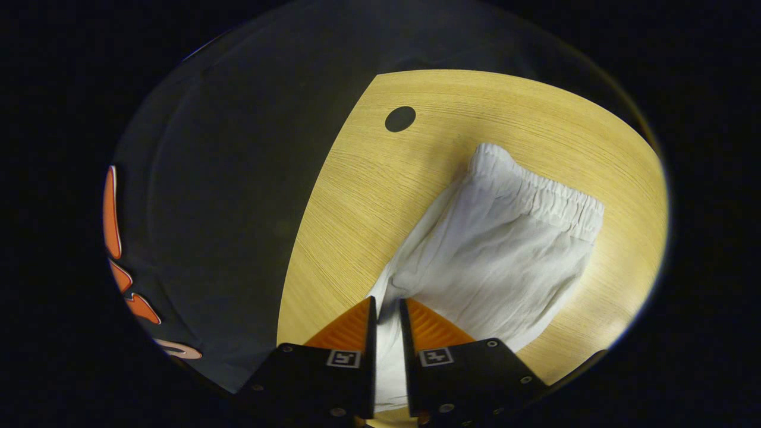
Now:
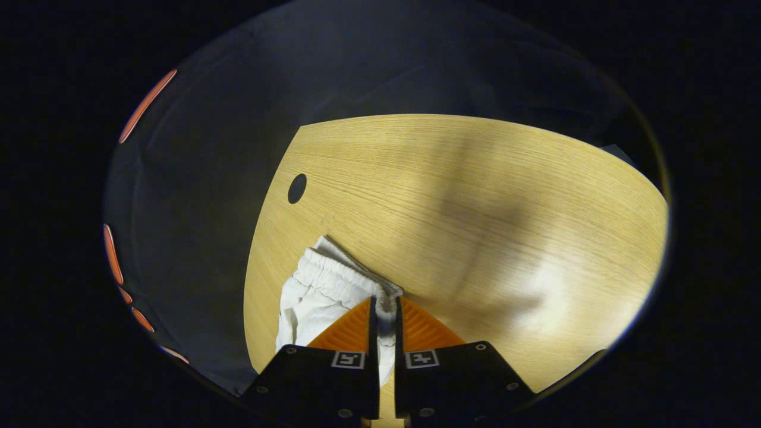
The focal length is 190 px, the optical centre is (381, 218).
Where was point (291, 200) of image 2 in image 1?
[393, 129]
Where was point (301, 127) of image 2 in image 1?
[378, 75]
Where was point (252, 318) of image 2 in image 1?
[306, 278]
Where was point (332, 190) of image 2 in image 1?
[462, 118]
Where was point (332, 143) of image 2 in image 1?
[441, 85]
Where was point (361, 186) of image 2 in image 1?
[498, 118]
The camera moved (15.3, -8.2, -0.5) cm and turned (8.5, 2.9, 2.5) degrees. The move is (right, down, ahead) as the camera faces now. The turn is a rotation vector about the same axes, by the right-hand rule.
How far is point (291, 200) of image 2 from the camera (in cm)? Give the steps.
In image 1: (393, 129)
Lens distortion: too large to triangulate
Depth ≈ 29.5 cm
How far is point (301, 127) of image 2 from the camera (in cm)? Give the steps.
In image 1: (378, 75)
Lens distortion: too large to triangulate
Depth ≈ 38.9 cm
